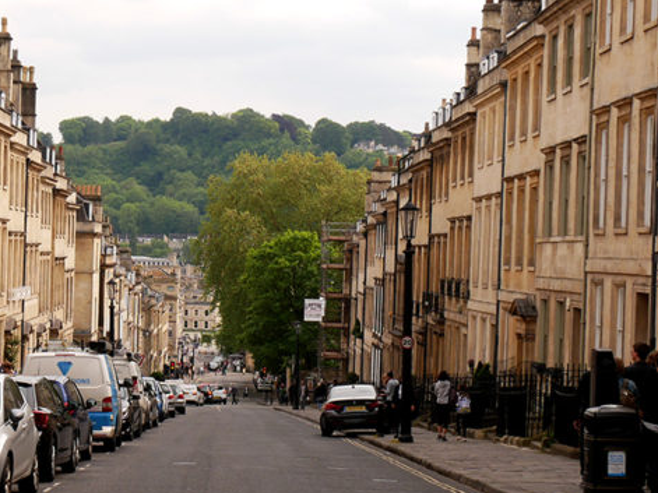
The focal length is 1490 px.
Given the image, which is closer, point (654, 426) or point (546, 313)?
point (654, 426)

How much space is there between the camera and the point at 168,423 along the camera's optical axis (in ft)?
186

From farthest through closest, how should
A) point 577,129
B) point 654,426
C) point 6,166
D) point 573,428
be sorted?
point 6,166
point 577,129
point 573,428
point 654,426

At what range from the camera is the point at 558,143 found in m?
39.5

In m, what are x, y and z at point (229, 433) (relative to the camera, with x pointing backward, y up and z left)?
(-44.94, -5.66, 2.99)

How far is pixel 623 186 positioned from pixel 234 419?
1344 inches

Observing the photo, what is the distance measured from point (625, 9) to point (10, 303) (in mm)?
35703

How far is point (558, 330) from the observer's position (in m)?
39.0

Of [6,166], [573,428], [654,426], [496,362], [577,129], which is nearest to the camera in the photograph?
[654,426]

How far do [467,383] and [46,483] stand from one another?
88.5ft

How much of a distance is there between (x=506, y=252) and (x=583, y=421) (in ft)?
95.3

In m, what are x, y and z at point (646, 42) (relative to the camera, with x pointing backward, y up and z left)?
(-31.27, 4.18, -6.47)

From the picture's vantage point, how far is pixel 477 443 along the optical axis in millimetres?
36043

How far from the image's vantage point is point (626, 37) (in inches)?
1290

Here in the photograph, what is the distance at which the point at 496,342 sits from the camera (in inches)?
1849

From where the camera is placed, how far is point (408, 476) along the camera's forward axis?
25489 millimetres

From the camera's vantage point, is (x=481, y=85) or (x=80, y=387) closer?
(x=80, y=387)

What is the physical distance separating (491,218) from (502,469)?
83.1 feet

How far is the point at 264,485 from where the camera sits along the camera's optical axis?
2211 centimetres

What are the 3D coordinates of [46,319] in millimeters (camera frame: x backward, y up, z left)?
(-73777, -3642, 14115)

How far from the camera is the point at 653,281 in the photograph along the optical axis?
29212 millimetres

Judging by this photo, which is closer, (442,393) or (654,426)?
(654,426)

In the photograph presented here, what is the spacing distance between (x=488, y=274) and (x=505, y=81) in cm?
648
